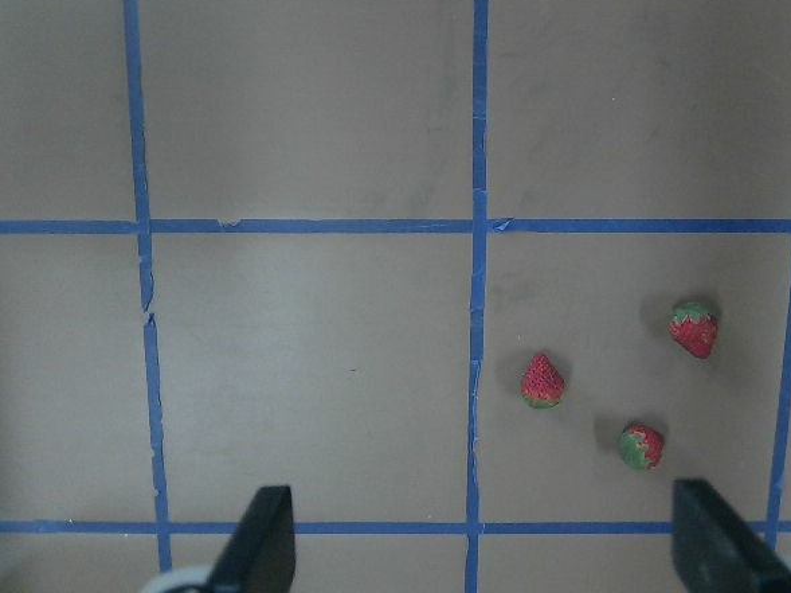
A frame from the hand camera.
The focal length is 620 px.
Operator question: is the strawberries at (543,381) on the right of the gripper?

yes

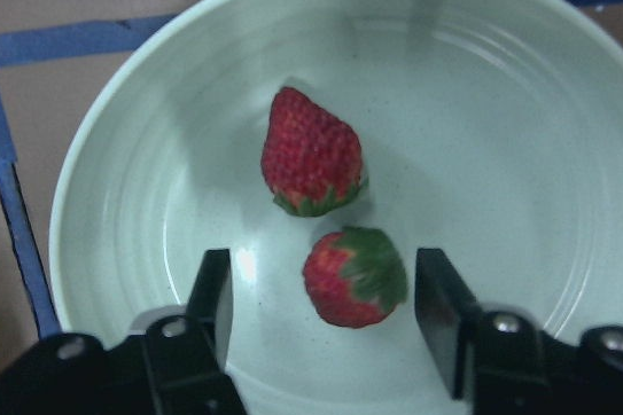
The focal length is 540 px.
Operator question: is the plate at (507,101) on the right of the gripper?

yes

